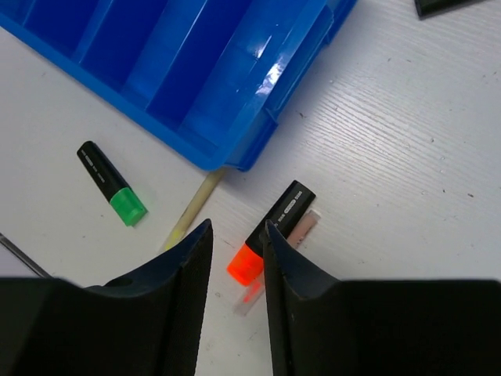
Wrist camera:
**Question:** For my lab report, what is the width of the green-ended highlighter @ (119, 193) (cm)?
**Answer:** My estimate is 2.5 cm.

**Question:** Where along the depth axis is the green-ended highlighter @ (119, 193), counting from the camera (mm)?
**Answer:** 315 mm, roughly.

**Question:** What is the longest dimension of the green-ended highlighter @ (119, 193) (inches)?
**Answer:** Around 4.2 in, longest side.

